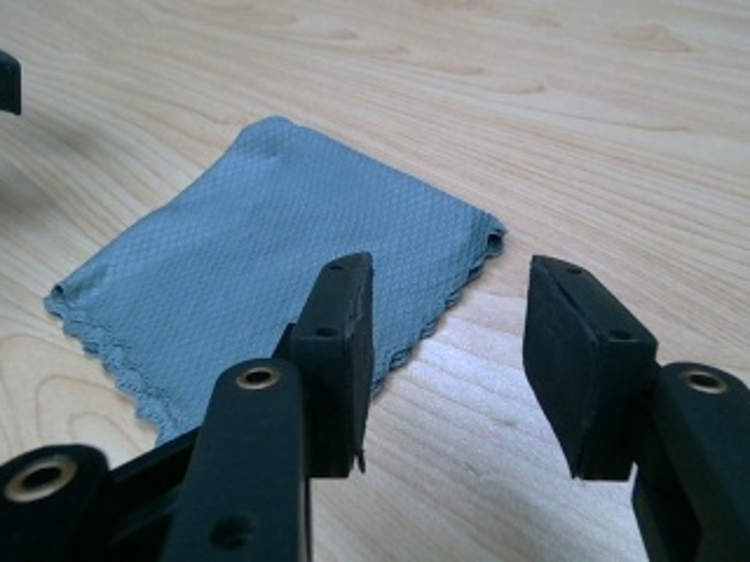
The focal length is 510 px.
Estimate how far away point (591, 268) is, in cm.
17.1
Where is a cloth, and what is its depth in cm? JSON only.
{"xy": [176, 305], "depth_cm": 18.0}
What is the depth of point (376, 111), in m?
0.243
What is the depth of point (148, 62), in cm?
30.0
